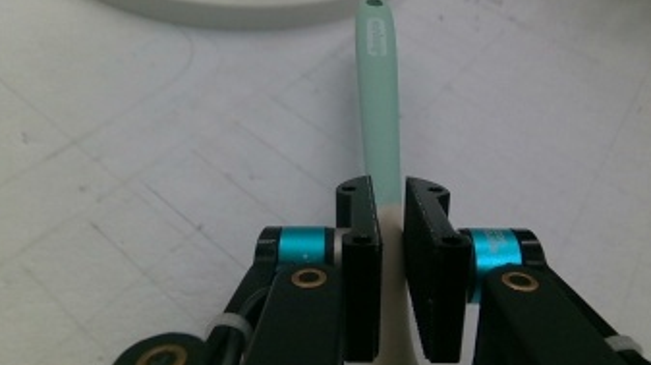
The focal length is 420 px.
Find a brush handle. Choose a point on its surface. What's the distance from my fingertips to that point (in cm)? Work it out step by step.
Where the fingertips would meet: pixel (383, 221), depth: about 11.4 cm
Brush handle: pixel (377, 70), depth: about 15.6 cm
Forward = object depth - fingertip depth = 15.6 - 11.4 = 4.2 cm
Right of the fingertips: about 0.1 cm
Down from the fingertips: about -5.3 cm
Distance = sqrt(forward^2 + right^2 + down^2) = sqrt(4.2^2 + 0.1^2 + (-5.3)^2) = 6.8 cm
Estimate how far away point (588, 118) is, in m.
0.189
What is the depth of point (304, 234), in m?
0.082
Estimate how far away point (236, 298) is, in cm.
7.2
